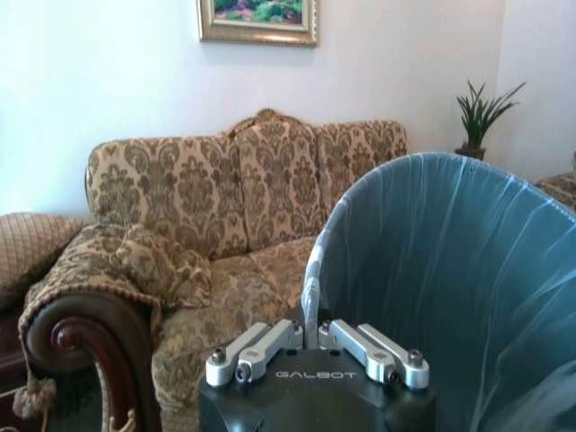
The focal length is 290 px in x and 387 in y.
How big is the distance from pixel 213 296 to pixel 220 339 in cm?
20.0

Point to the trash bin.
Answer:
[441, 271]

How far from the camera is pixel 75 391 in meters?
1.005

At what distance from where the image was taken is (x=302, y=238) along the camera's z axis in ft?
6.061

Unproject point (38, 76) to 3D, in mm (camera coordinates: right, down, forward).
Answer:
(-1288, -537, 1488)

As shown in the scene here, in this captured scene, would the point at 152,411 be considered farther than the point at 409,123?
No

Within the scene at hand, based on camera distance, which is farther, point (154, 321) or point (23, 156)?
point (23, 156)

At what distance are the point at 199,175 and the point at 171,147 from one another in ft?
0.581

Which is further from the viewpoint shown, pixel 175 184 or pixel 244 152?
pixel 244 152

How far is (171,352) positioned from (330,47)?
1.863 meters

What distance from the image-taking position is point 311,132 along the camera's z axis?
1925 millimetres

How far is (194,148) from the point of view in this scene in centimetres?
159.7

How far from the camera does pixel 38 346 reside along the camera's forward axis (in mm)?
893

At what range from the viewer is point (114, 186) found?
142.9cm

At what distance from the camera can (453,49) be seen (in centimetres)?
270.3

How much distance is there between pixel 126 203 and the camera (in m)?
1.452

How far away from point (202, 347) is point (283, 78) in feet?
4.867

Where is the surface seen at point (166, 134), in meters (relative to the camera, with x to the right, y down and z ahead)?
(-0.757, -0.381, 1.779)
